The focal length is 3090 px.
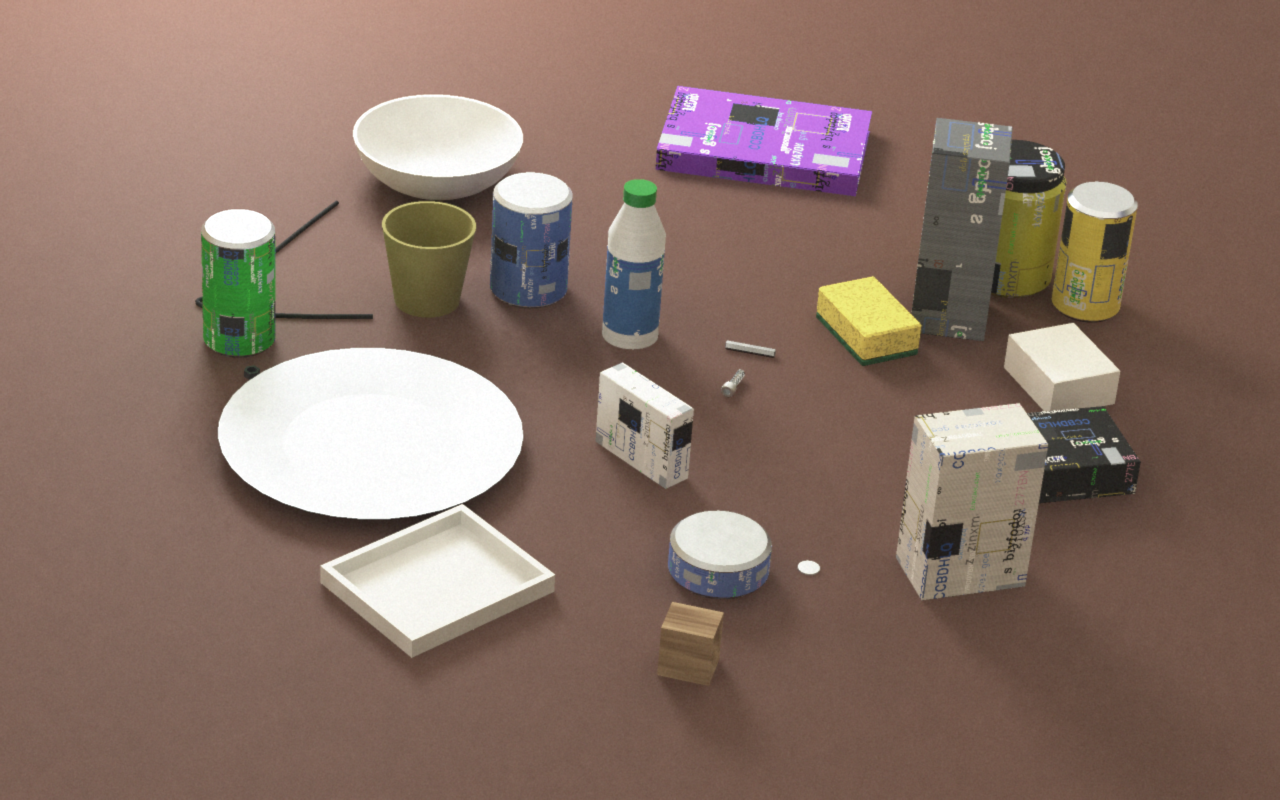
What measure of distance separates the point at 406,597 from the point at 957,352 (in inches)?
25.52

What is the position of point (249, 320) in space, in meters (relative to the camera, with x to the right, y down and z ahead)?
(-0.353, -0.072, 2.789)

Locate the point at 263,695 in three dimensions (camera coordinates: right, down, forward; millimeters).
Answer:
(-294, 231, 2413)

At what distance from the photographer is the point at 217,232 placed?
275.8 centimetres

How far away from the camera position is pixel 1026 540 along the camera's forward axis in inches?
100.97

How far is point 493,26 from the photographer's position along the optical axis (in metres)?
3.40

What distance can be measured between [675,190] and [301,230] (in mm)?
387

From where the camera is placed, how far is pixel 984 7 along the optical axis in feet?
11.54

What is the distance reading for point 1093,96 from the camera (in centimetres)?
334.9

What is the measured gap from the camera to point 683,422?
8.706 feet

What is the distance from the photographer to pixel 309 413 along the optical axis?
273.7cm

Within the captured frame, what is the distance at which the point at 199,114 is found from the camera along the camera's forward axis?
10.471 feet

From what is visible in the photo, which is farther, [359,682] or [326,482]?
[326,482]

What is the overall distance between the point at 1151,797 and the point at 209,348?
97.2 centimetres

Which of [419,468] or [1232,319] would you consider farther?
[1232,319]

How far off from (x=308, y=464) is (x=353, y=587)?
0.20 metres

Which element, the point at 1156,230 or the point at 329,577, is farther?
the point at 1156,230
